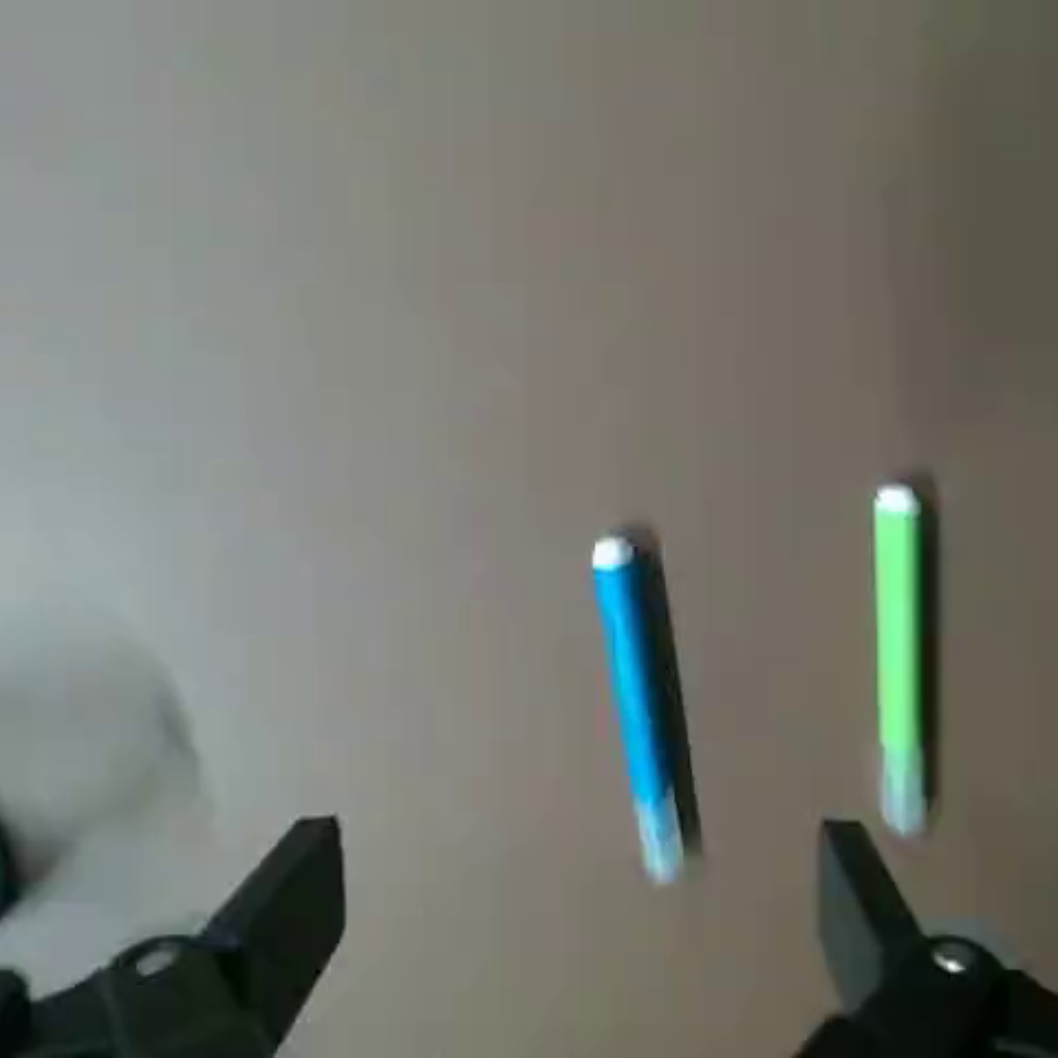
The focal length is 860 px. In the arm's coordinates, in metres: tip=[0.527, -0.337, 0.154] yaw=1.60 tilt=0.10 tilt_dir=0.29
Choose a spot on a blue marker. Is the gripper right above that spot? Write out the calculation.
Blue marker: at (618, 571)
Spot straight below the gripper: (599, 606)
Gap right in the picture ~ 0.006 m
Gap up in the picture ~ 0.013 m
Picture right, in the arm's axes = (cos(yaw), sin(yaw)) = (cos(1.60), sin(1.60)) = (-0.029, 1.000)
Picture up, in the arm's axes = (-sin(yaw), cos(yaw)) = (-1.000, -0.029)
Move = gap right * picture right + gap up * picture up = 0.006 * (-0.029, 1.000) + 0.013 * (-1.000, -0.029) = (-0.013, 0.006) m
New position = tip + move = (0.527, -0.337) + (-0.013, 0.006) = (0.514, -0.331) m
Length of the move = sqrt((-0.013)**2 + 0.006**2) = 0.014 m
Lined up (within 0.02 m)? 0.014 < 0.02, so yes
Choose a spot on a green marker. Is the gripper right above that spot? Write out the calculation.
Green marker: at (898, 505)
Spot straight below the gripper: (599, 606)
Gap right in the picture ~ 0.102 m
Gap up in the picture ~ 0.033 m
Picture right, in the arm's axes = (cos(yaw), sin(yaw)) = (cos(1.60), sin(1.60)) = (-0.029, 1.000)
Picture up, in the arm's axes = (-sin(yaw), cos(yaw)) = (-1.000, -0.029)
Move = gap right * picture right + gap up * picture up = 0.102 * (-0.029, 1.000) + 0.033 * (-1.000, -0.029) = (-0.036, 0.101) m
New position = tip + move = (0.527, -0.337) + (-0.036, 0.101) = (0.491, -0.236) m
Length of the move = sqrt((-0.036)**2 + 0.101**2) = 0.107 m
Lined up (within 0.02 m)? 0.107 >= 0.02, so no
